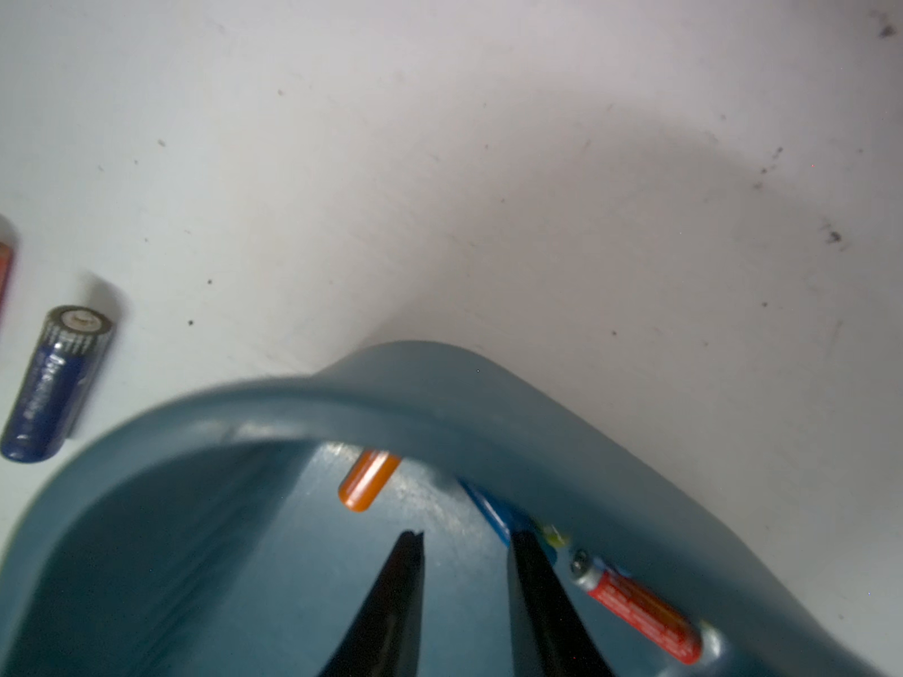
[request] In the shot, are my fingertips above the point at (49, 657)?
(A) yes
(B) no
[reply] (A) yes
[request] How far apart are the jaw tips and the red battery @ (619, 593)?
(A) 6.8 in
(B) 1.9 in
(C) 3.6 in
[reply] (B) 1.9 in
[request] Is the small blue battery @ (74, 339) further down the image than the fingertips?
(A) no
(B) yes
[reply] (A) no
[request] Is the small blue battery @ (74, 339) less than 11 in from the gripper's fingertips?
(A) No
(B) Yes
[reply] (B) Yes
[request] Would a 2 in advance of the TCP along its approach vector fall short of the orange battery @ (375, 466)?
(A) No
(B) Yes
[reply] (A) No
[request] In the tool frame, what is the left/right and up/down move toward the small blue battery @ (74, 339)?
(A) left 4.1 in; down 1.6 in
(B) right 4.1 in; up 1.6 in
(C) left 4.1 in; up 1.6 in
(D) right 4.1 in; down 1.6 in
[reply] (C) left 4.1 in; up 1.6 in
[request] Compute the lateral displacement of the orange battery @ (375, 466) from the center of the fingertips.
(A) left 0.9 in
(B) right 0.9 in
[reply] (A) left 0.9 in
